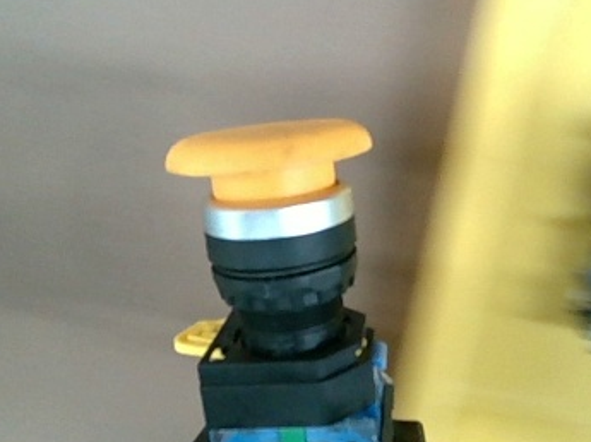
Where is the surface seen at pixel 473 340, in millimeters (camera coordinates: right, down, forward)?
(68, 45, 247)

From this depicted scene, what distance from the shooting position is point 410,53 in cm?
21.2

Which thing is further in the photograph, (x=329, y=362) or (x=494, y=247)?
(x=494, y=247)

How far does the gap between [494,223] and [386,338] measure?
0.195 ft

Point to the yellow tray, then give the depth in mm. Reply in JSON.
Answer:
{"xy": [526, 369], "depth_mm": 251}

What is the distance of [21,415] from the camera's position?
27.1 cm

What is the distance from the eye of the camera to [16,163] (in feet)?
0.769

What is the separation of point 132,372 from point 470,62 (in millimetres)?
169

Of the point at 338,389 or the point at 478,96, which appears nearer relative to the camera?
the point at 338,389

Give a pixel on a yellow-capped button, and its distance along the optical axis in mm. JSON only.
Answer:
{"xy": [283, 317], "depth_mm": 125}

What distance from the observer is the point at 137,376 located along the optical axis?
10.30 inches

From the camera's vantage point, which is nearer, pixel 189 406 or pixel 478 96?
pixel 478 96

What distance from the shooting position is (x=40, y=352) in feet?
0.854

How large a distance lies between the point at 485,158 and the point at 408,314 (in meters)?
0.074

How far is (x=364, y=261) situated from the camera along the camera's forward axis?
0.780 ft

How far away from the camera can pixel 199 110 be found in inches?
8.80

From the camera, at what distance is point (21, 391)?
0.267m

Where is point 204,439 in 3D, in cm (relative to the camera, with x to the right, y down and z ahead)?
(-1.9, 4.7, 14.6)
